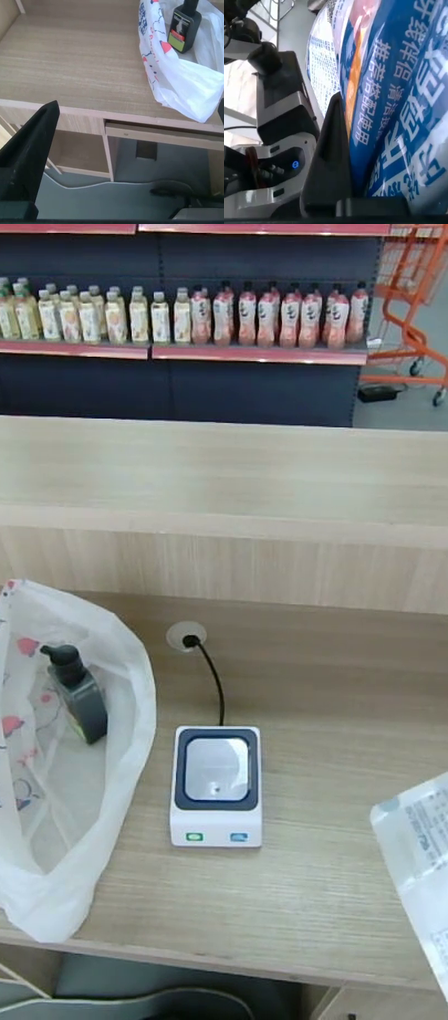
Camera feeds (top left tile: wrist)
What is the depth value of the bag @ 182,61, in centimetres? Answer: 34.1
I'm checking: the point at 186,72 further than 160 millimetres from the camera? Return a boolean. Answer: True
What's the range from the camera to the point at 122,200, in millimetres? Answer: 1004
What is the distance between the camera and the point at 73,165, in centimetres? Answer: 96.9
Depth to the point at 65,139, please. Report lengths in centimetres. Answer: 102.1
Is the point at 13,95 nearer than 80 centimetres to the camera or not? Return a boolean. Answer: True
